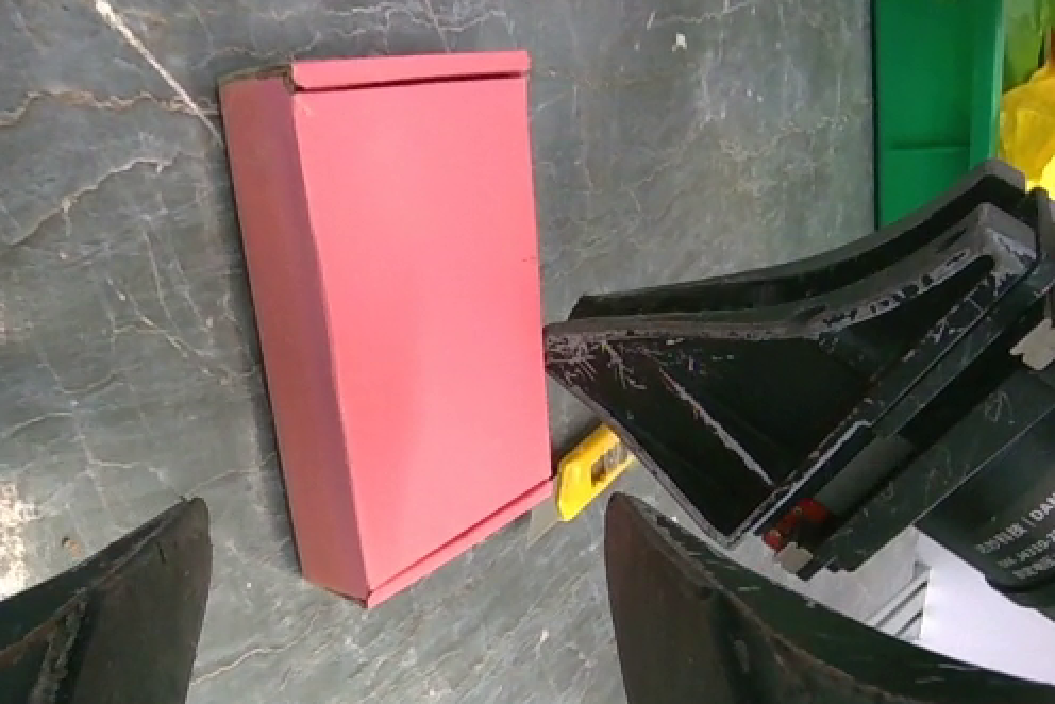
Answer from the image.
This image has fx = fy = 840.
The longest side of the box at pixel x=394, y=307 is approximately 0.128 m.
